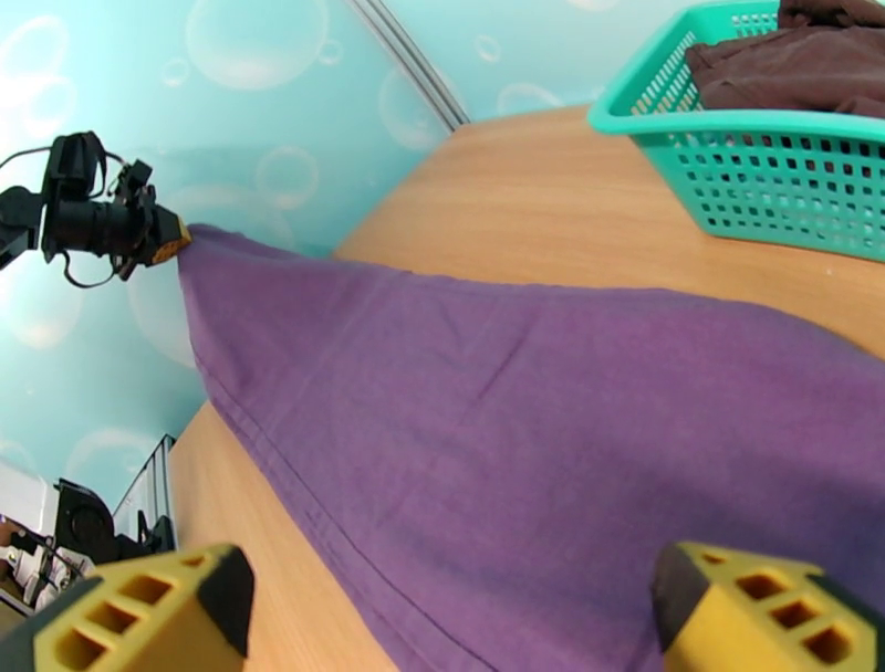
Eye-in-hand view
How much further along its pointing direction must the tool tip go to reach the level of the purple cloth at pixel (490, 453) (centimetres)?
about 14 cm
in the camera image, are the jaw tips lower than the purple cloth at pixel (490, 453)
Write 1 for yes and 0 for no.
1
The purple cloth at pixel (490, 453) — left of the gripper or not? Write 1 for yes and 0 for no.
0
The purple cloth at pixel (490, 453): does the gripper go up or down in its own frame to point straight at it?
down
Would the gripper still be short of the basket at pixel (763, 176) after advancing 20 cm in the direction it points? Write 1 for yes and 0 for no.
0
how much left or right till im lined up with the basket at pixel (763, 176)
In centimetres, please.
right 15 cm
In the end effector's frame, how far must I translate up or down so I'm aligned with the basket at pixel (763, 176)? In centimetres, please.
up 8 cm
